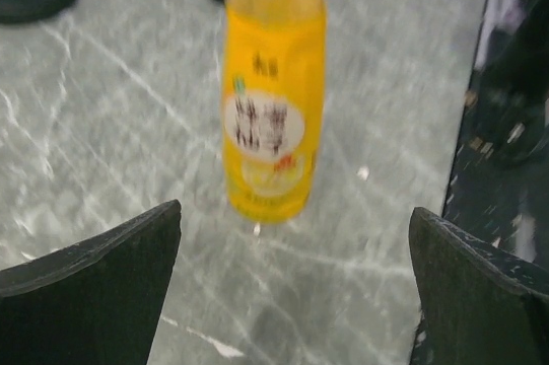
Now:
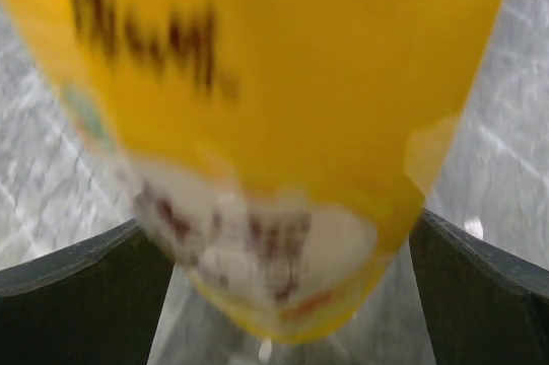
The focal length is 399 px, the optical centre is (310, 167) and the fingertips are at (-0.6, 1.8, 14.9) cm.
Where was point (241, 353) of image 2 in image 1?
[244, 232]
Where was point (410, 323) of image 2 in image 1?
[330, 215]
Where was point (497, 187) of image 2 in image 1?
[376, 152]
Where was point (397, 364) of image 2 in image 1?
[323, 233]
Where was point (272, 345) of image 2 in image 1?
[260, 226]
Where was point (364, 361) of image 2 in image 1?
[307, 232]
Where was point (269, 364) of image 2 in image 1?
[259, 236]
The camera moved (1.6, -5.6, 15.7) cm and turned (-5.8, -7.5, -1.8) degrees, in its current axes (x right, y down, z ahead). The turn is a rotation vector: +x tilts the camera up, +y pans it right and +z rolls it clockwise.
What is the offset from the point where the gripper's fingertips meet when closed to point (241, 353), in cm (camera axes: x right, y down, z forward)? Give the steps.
In image 1: (244, 232)
Lens distortion: small
Corrected for the turn = (244, 232) rotated by (5.8, 7.5, 1.8) degrees = (296, 189)
Parallax in y = 189 − 353 = -164 px
Pixels from centre = 189 − 167 = 22 px
Depth = (focal length × move down − pixels from centre × move ahead) ÷ parallax = (399 × (-5.6) − 22 × 15.7) ÷ (-164) = (-2234.4 − 345.4) ÷ (-164) = -2579.8 ÷ (-164) = 15.7 cm
Right of the camera = (x − centre x) × depth ÷ focal length = (241 − 310) × 15.7 ÷ 399 = -2.7 cm
Down from the camera = (y − centre y) × depth ÷ focal length = (353 − 167) × 15.7 ÷ 399 = 7.3 cm
Offset = (right, down, depth) − fingertips = (-2.7, 7.3, 15.7) − (-0.6, 1.8, 14.9) = (-2.1, 5.5, 0.8) cm
Between the fingers? no
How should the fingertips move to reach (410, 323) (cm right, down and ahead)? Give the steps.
In image 1: (330, 215)
Lens distortion: small
Corrected for the turn = (330, 215) rotated by (5.8, 7.5, 1.8) degrees = (382, 176)
Parallax in y = 176 − 323 = -147 px
Pixels from centre = 176 − 167 = 9 px
Depth = (focal length × move down − pixels from centre × move ahead) ÷ parallax = (399 × (-5.6) − 9 × 15.7) ÷ (-147) = (-2234.4 − 141.3) ÷ (-147) = -2375.7 ÷ (-147) = 16.2 cm
Right of the camera = (x − centre x) × depth ÷ focal length = (410 − 310) × 16.2 ÷ 399 = 4.1 cm
Down from the camera = (y − centre y) × depth ÷ focal length = (323 − 167) × 16.2 ÷ 399 = 6.3 cm
Offset = (right, down, depth) − fingertips = (4.1, 6.3, 16.2) − (-0.6, 1.8, 14.9) = (4.7, 4.5, 1.3) cm
Between the fingers? no
